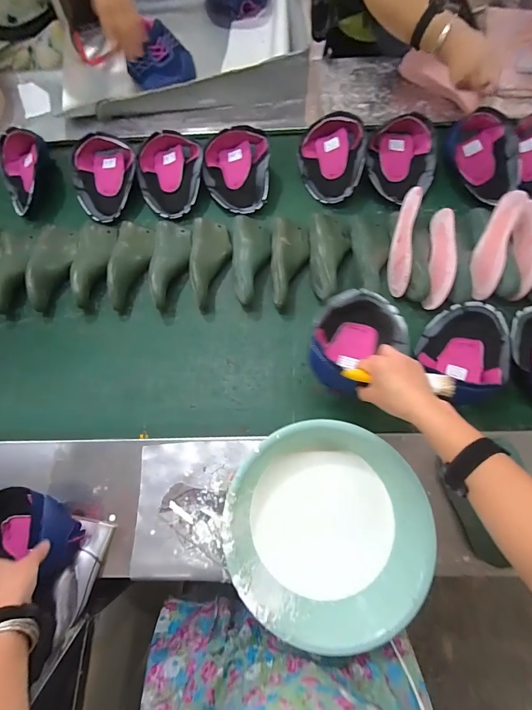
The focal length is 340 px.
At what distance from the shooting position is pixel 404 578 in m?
0.504

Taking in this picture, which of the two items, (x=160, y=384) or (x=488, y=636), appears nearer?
(x=160, y=384)

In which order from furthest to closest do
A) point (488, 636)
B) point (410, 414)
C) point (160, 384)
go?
point (488, 636)
point (160, 384)
point (410, 414)

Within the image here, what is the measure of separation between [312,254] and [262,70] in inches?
18.90

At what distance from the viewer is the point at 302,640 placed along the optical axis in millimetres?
466

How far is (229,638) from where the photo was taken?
0.591 meters

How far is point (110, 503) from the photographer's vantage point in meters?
0.642

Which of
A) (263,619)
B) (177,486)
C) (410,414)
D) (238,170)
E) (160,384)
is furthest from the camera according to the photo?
(238,170)

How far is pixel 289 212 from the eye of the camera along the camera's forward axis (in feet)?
2.740

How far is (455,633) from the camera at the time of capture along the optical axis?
3.762 feet

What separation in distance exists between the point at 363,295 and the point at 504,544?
423 mm

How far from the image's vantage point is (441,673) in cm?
112.8

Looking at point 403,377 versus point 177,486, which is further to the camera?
point 177,486

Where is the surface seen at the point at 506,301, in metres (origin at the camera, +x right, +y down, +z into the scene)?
(0.508, -0.113, 0.716)

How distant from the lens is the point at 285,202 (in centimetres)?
83.8

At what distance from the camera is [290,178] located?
845mm

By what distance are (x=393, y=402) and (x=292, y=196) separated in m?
0.613

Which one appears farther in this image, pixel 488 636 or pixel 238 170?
pixel 488 636

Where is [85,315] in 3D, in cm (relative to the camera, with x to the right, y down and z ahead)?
(-41.8, -9.2, 78.5)

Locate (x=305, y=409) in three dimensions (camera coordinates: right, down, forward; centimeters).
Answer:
(8.2, 11.1, 69.7)

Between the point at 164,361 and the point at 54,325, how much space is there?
0.272 metres

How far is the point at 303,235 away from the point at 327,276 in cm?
14.0

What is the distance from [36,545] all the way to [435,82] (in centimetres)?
127.3
